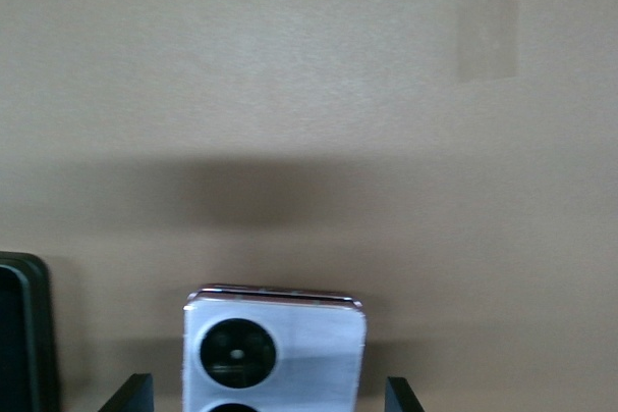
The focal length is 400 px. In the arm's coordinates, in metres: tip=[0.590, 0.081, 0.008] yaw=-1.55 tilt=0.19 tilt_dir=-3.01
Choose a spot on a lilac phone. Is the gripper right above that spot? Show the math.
Lilac phone: pixel (272, 390)
Spot straight below the gripper: (270, 381)
Gap right in the image ~ 0.001 m
Gap up in the image ~ -0.004 m
Image right, in the arm's axes = (cos(yaw), sin(yaw)) = (cos(-1.55), sin(-1.55)) = (0.021, -1.000)
Image up, in the arm's axes = (-sin(yaw), cos(yaw)) = (1.000, 0.021)
Move = gap right * image right + gap up * image up = 0.001 * (0.021, -1.000) + (-0.004) * (1.000, 0.021) = (-0.004, -0.001) m
New position = tip + move = (0.590, 0.081) + (-0.004, -0.001) = (0.586, 0.080) m
Distance to move = sqrt((-0.004)**2 + (-0.001)**2) = 0.004 m
Lined up (within 0.02 m)? 0.004 < 0.02, so yes
